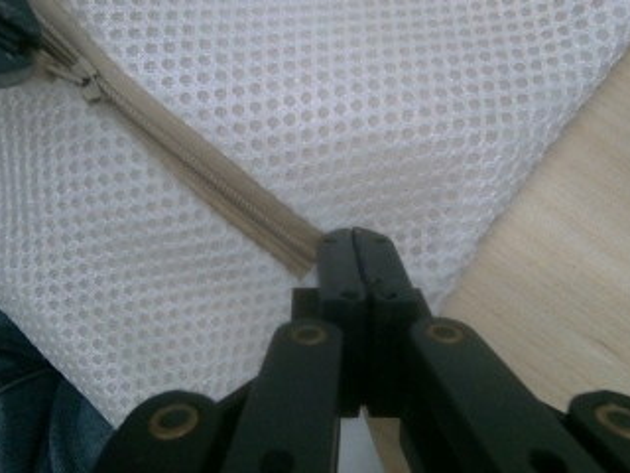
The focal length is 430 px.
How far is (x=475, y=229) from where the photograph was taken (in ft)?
0.349

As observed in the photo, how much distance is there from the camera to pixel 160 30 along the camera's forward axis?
117 mm

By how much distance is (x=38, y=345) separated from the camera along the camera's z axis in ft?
0.387

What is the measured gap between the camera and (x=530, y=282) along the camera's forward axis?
0.109 metres

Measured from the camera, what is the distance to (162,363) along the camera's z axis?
112 millimetres

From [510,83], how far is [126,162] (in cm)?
10.2

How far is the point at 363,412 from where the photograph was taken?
9.2cm

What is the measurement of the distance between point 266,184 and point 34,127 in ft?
0.224

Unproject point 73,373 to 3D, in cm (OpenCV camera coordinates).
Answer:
(-6.5, 3.7, 11.4)

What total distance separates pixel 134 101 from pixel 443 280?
94mm

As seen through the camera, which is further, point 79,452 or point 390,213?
point 79,452

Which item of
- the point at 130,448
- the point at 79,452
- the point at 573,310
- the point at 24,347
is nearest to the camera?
the point at 130,448

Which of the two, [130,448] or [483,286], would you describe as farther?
[483,286]

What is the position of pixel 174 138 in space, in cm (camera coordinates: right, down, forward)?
(-3.8, -2.6, 11.4)

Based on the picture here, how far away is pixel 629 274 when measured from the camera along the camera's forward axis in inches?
4.14

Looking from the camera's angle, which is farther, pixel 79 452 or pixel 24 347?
pixel 24 347

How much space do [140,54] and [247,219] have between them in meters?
0.054

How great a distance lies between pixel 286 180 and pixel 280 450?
0.248 feet

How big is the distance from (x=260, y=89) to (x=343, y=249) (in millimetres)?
54

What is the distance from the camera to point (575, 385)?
4.16 inches

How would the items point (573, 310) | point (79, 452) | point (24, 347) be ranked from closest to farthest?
point (573, 310)
point (79, 452)
point (24, 347)

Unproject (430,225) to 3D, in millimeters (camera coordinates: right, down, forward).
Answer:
(29, -3, 108)

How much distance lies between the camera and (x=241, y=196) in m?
0.112
